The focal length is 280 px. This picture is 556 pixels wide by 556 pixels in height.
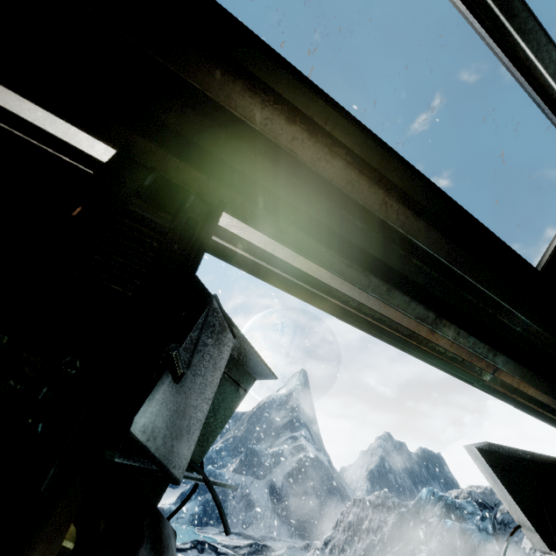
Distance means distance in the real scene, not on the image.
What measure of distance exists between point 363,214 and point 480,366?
1.08 metres

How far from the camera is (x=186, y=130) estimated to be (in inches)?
34.9

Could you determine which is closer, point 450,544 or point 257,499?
point 450,544

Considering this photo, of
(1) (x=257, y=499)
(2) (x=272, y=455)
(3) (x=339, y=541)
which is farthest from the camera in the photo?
(2) (x=272, y=455)

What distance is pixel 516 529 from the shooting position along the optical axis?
225 centimetres

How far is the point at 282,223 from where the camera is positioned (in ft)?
3.38

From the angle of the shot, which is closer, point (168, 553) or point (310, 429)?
point (168, 553)

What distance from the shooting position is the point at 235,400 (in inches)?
67.1

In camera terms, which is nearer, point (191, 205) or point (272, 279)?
point (191, 205)

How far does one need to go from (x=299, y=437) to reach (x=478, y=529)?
45.3 metres

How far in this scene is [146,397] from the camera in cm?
86

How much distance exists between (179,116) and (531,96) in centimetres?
150

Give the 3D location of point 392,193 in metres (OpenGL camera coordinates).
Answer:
(0.46, 0.34, -1.12)

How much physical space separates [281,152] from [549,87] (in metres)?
1.26

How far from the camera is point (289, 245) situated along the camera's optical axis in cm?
106

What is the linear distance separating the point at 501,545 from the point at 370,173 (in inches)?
783

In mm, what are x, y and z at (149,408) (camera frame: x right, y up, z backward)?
(-393, -398, -859)

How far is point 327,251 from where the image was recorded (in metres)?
1.10

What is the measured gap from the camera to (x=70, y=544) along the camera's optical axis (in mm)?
645

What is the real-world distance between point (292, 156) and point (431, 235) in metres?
0.70

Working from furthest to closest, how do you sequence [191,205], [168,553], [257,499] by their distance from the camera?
[257,499] > [168,553] > [191,205]

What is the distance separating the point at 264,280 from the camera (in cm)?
113

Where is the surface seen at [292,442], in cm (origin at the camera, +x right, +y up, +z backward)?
(281, -3065, -5241)
